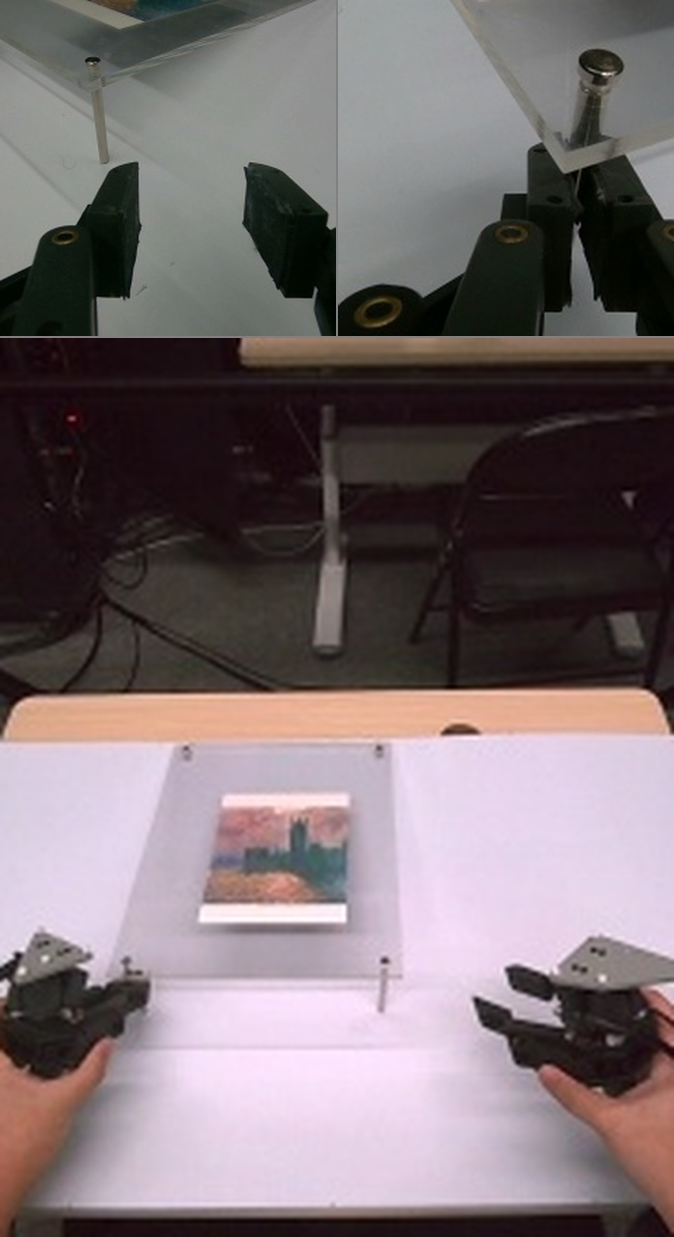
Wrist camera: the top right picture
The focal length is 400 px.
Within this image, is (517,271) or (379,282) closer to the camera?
(517,271)

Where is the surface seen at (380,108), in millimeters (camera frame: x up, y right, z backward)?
(21, -43, -145)

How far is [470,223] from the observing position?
0.12 m

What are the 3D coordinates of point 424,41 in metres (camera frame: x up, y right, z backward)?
(0.051, -0.032, -0.164)

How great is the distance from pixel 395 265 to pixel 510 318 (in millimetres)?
69

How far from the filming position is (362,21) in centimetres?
16.6

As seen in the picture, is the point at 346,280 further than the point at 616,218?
Yes

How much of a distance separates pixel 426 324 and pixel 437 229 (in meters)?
0.06

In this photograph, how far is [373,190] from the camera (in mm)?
128

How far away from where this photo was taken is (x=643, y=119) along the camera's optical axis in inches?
6.10

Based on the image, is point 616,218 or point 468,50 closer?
point 616,218

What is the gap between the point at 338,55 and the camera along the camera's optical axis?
0.15 metres

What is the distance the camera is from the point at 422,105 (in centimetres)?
14.7

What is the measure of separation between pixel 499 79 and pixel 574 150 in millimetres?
83

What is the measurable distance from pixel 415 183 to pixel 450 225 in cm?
1.9

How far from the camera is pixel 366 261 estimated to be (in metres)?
0.12

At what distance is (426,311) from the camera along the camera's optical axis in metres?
0.06

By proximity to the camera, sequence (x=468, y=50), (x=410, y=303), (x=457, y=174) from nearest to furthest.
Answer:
1. (x=410, y=303)
2. (x=457, y=174)
3. (x=468, y=50)

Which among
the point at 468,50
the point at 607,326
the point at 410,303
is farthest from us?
the point at 468,50

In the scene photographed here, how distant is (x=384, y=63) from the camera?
0.16 m

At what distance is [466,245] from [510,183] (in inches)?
1.02

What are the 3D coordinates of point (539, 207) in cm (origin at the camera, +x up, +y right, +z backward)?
(-0.8, 0.7, -7.8)
